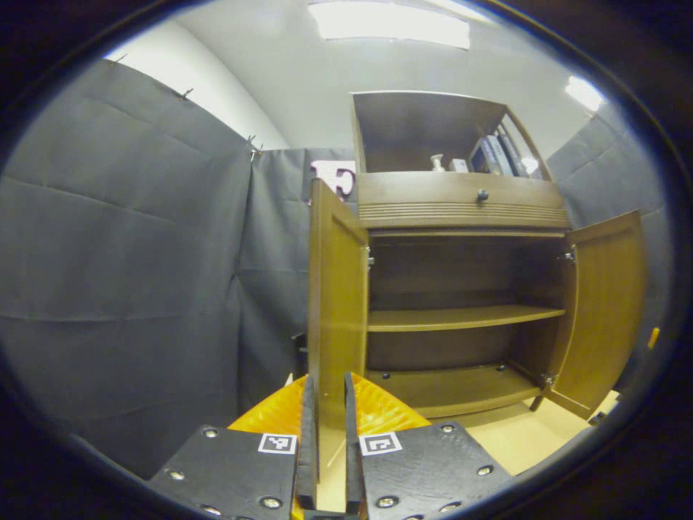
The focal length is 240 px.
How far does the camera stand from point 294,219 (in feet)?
4.07

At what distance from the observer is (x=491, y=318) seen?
19.50 inches

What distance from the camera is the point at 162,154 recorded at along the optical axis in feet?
2.10

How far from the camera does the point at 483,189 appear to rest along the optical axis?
0.51 meters

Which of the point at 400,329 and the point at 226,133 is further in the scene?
the point at 226,133

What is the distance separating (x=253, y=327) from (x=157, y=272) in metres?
0.56

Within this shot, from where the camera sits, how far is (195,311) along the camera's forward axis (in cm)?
74.0

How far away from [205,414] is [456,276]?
3.907 feet

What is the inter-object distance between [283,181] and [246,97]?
1446 millimetres

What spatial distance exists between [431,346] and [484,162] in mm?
845

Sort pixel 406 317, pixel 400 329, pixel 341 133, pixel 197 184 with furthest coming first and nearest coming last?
pixel 341 133 > pixel 197 184 > pixel 406 317 > pixel 400 329

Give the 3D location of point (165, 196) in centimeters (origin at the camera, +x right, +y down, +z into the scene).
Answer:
(-70.3, -29.1, 67.3)

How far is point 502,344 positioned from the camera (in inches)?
29.64

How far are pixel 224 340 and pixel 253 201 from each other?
86.5cm

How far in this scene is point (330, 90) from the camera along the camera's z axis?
171.6 centimetres

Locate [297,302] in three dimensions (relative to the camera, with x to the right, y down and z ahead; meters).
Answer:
(-0.240, 0.244, 1.112)

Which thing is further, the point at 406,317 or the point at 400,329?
the point at 406,317

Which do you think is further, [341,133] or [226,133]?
[341,133]

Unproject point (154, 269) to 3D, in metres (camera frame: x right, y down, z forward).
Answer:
(-0.666, 0.034, 0.604)

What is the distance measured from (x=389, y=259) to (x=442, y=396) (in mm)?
583

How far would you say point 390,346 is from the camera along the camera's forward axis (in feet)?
2.75

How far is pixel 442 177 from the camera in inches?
21.03

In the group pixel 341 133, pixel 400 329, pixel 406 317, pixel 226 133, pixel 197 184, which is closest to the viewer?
pixel 400 329
